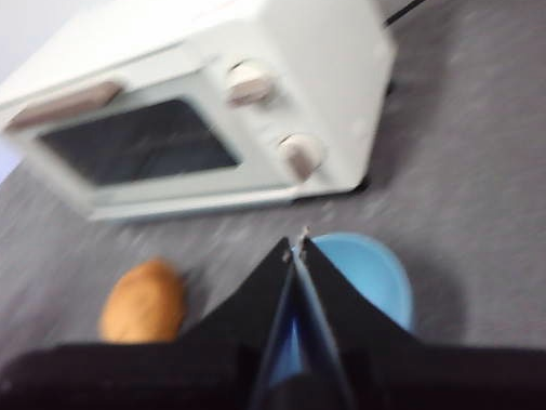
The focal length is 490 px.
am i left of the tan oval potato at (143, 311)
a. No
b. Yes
a. No
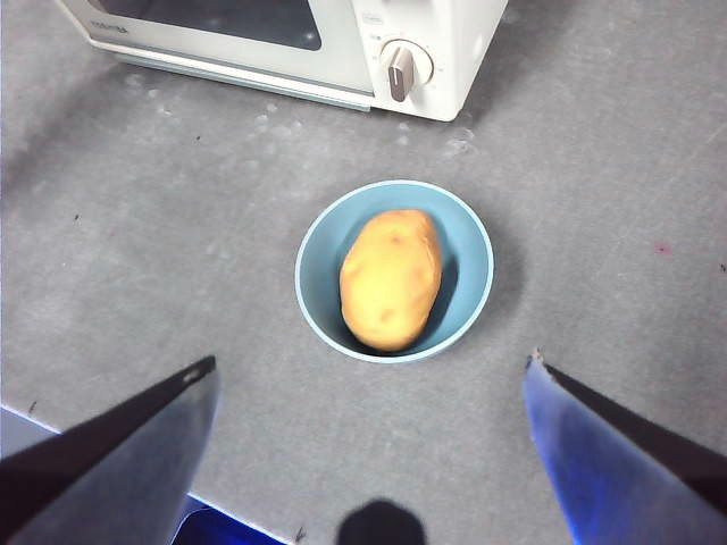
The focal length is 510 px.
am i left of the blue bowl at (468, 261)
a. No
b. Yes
b. Yes
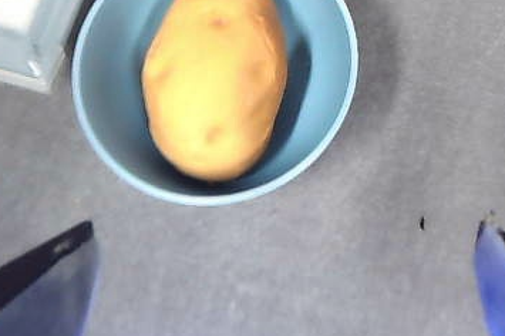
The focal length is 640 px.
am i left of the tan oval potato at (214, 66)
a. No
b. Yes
a. No
